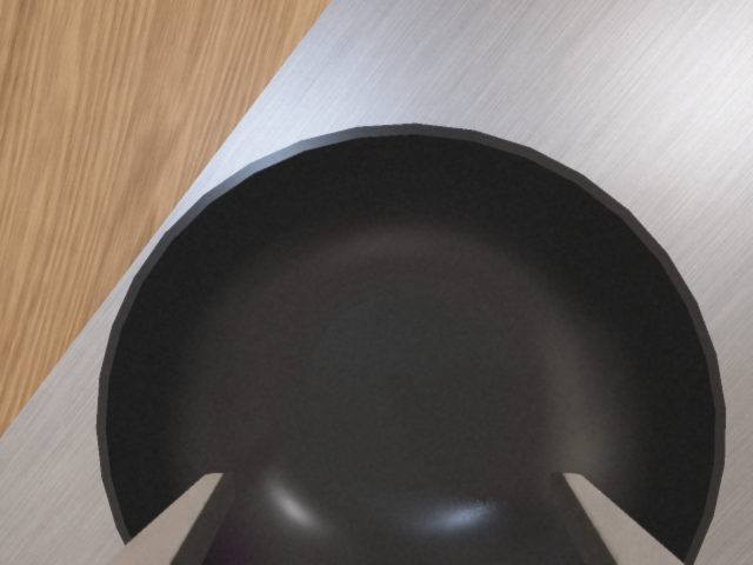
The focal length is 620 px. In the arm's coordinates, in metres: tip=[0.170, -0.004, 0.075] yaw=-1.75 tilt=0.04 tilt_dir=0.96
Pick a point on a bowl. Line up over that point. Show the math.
Bowl: pixel (411, 359)
Spot straight below the gripper: (402, 344)
Error right in the image ≈ 0.003 m
Error up in the image ≈ -0.006 m
Image right, in the arm's axes = (cos(yaw), sin(yaw)) = (cos(-1.75), sin(-1.75)) = (-0.178, -0.984)
Image up, in the arm's axes = (-sin(yaw), cos(yaw)) = (0.984, -0.178)
Move = error right × image right + error up × image up = 0.003 × (-0.178, -0.984) + (-0.006) × (0.984, -0.178) = (-0.006, -0.002) m
New position = tip + move = (0.170, -0.004) + (-0.006, -0.002) = (0.164, -0.006) m
Distance to move = √((-0.006)² + (-0.002)²) = 0.006 m
Lined up before the move (within 0.02 m)? 0.006 < 0.02, so yes
